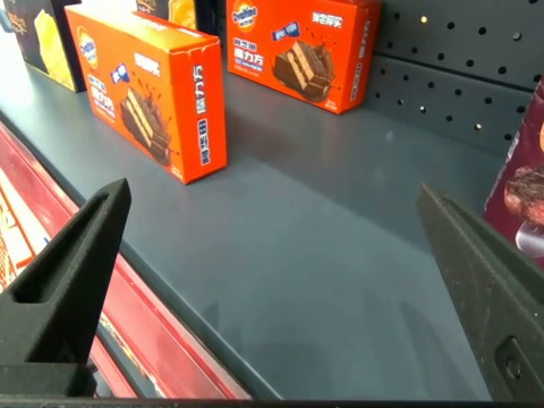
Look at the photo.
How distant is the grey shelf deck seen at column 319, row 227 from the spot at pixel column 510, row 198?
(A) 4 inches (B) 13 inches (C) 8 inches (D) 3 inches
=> A
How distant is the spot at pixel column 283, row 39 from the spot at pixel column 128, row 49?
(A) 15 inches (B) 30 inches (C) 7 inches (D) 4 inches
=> C
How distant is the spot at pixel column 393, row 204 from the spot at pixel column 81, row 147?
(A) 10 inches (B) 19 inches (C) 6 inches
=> A
